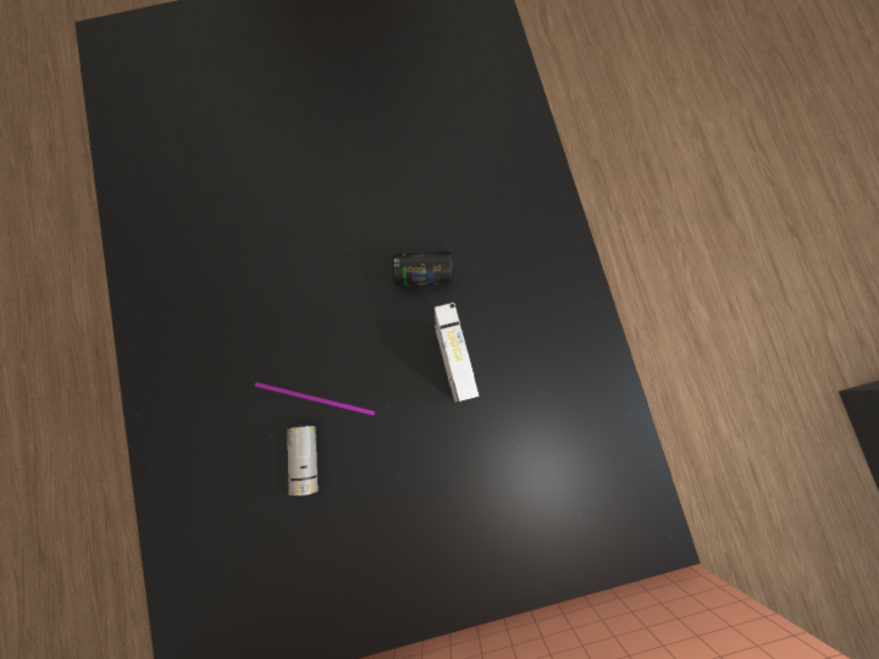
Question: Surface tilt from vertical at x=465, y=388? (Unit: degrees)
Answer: 90

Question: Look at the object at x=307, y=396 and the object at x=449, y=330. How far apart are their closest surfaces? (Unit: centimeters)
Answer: 16.2

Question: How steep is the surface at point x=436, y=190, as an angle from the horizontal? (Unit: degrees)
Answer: 0

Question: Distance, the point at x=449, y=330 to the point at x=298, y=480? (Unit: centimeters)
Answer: 41.4

